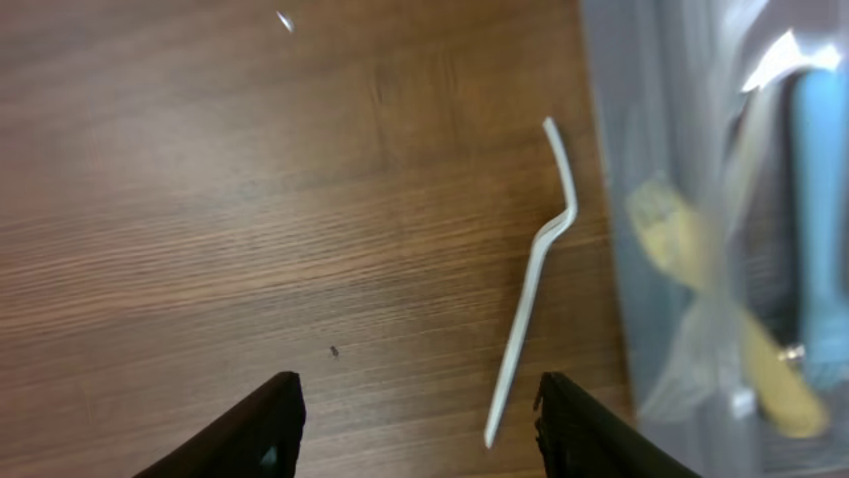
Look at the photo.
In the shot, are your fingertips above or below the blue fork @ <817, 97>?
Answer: below
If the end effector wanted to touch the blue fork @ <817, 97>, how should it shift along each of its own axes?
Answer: right by 182 millimetres, up by 45 millimetres and forward by 135 millimetres
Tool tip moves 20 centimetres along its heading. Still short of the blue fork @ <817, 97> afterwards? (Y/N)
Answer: N
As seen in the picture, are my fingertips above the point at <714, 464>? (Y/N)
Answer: Y
